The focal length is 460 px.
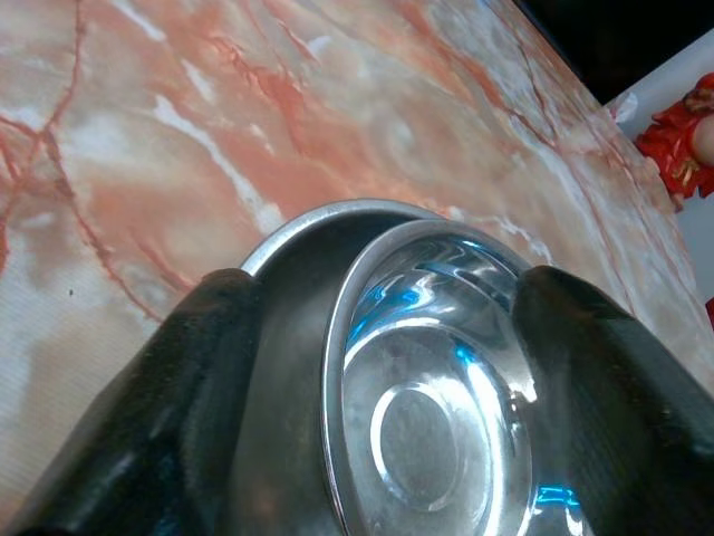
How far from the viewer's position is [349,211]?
19.8cm

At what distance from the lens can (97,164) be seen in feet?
0.491

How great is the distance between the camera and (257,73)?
0.730 ft

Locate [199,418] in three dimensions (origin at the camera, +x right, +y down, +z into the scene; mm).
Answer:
(-22, 20, 61)

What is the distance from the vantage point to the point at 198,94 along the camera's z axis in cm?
19.2

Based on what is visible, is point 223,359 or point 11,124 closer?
point 223,359

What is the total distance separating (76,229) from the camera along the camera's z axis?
0.135m

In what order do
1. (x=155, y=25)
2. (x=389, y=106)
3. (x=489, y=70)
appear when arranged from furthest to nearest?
(x=489, y=70)
(x=389, y=106)
(x=155, y=25)

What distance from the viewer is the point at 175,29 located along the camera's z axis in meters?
0.202

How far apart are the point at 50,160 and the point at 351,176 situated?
0.424 ft

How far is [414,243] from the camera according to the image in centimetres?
13.2

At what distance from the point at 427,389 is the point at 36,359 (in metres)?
0.120

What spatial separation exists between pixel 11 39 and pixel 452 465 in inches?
8.30

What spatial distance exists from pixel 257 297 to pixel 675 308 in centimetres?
51.5

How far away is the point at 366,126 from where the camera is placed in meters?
0.261

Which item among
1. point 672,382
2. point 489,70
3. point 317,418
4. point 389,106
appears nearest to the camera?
point 672,382

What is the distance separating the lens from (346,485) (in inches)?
3.30

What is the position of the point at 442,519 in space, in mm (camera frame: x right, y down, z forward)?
(26, 84, 148)

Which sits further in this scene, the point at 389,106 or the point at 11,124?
the point at 389,106

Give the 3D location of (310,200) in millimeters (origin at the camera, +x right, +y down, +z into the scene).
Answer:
(-23, -30, 203)

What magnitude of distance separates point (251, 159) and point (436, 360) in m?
0.113

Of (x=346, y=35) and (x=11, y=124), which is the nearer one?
(x=11, y=124)

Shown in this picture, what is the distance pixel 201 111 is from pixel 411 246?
0.116 meters
